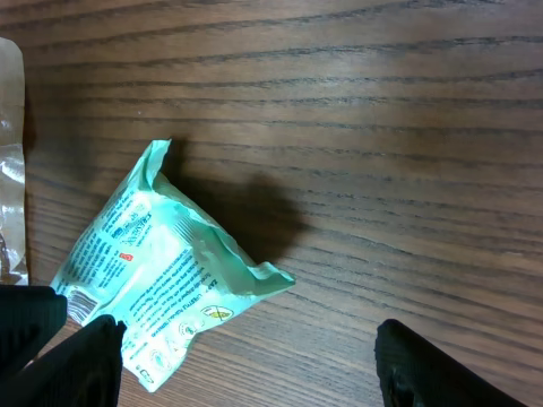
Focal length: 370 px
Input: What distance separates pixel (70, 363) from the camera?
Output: Approximately 66 mm.
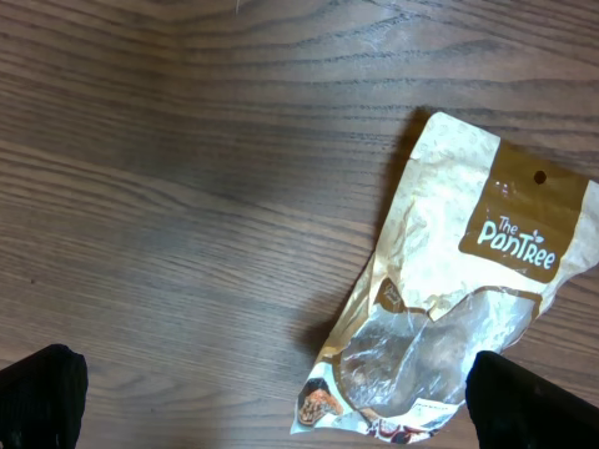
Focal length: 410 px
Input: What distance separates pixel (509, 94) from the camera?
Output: Approximately 234 mm.
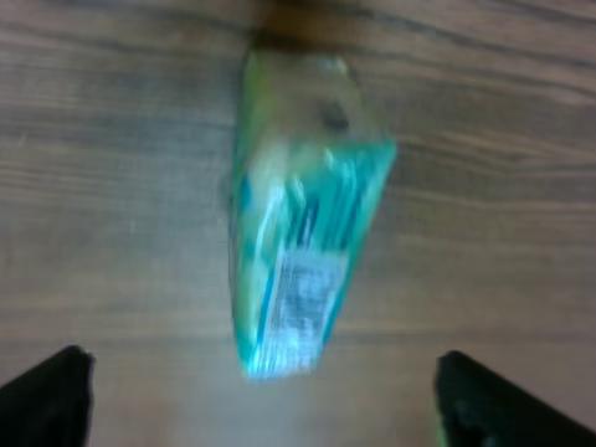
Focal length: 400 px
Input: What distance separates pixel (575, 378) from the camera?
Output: Approximately 221 mm.
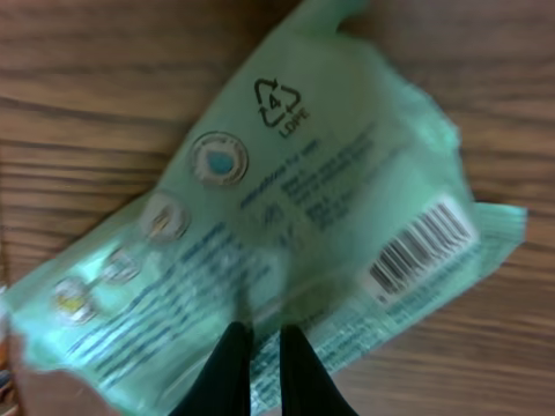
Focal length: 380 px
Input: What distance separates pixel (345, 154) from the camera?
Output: Approximately 88 mm.
